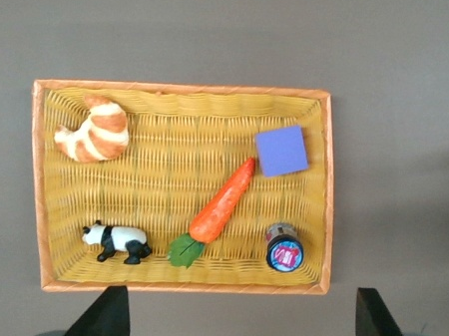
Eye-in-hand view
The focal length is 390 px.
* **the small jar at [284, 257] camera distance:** 50.4 centimeters
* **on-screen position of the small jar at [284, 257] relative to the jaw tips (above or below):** Above
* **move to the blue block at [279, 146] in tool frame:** Right: 2.7 centimeters, then up: 5.6 centimeters, then forward: 35.9 centimeters
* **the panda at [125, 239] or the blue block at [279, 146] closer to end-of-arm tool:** The blue block
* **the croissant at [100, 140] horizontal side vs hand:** Left
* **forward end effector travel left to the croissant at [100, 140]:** 36.1 centimeters
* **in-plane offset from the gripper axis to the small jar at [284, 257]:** Right: 3.3 centimeters, then down: 8.8 centimeters
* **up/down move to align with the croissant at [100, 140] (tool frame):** Up: 6.4 centimeters
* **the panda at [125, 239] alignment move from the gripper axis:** Left: 19.0 centimeters, then down: 7.7 centimeters
